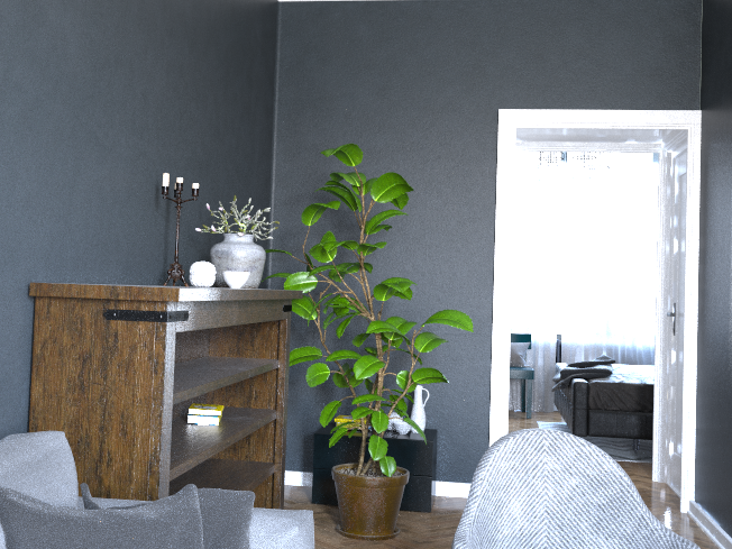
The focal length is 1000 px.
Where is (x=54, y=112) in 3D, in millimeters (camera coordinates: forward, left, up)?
(3000, 957, 496)

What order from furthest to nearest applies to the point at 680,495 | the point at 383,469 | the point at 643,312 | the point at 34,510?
the point at 643,312
the point at 680,495
the point at 383,469
the point at 34,510

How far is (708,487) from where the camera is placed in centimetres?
536

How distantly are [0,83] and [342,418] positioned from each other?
343 cm

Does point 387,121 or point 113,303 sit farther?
point 387,121

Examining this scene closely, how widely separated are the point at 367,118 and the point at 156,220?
7.61 ft

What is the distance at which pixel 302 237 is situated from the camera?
605 centimetres

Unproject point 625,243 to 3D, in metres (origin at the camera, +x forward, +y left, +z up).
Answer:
(10.26, -2.64, 0.32)

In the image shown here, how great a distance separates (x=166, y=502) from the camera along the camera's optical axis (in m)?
2.31

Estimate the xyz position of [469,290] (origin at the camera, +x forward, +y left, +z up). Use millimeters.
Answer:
(5921, -610, -91)

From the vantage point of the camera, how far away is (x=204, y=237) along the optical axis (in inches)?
184

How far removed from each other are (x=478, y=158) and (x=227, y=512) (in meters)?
3.86

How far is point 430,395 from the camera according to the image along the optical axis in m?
5.94

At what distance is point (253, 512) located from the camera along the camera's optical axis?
2.60 m

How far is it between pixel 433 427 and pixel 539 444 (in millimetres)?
3143

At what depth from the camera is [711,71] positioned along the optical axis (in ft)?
18.1

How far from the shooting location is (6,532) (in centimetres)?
199

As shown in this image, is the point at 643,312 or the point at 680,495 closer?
the point at 680,495

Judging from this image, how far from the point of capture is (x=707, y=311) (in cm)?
547

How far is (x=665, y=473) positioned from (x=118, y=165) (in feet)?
14.9

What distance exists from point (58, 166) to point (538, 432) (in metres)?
1.65

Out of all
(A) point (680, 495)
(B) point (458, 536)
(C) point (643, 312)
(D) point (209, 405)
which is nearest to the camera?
(B) point (458, 536)

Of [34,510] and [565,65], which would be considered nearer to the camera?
[34,510]
